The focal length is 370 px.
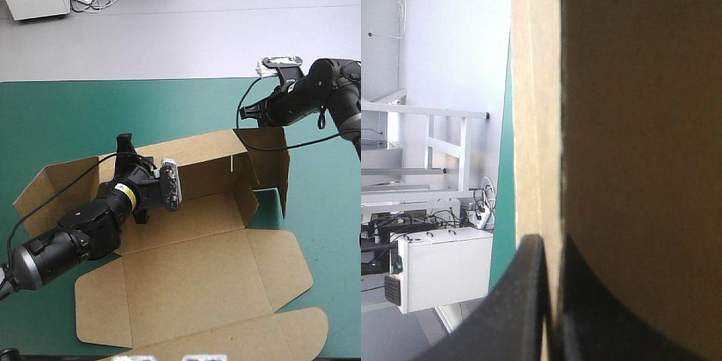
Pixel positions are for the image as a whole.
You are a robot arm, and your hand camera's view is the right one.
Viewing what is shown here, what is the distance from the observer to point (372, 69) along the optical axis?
3.827 m

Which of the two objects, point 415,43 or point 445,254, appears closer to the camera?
point 445,254

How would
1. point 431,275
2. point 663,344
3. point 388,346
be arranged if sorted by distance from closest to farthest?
1. point 663,344
2. point 431,275
3. point 388,346

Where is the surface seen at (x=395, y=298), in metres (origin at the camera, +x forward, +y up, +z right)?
(2.207, -0.678, -0.843)

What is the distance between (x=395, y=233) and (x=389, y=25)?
2565mm

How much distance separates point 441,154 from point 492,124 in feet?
3.045

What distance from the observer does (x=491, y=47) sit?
2.341 meters

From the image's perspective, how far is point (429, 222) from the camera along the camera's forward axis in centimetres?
261.9

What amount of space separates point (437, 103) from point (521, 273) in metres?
3.327

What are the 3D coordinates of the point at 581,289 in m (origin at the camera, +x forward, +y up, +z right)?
(0.084, -0.024, 0.009)

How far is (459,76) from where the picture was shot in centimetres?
280.7

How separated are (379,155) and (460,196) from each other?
67.70 inches

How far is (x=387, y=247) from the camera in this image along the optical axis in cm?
223.8

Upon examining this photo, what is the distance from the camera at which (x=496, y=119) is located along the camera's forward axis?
91.64 inches

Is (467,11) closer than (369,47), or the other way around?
(467,11)

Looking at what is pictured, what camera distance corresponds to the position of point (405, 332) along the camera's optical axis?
10.630 ft

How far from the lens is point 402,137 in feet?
13.418

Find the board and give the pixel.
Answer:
(667,150)
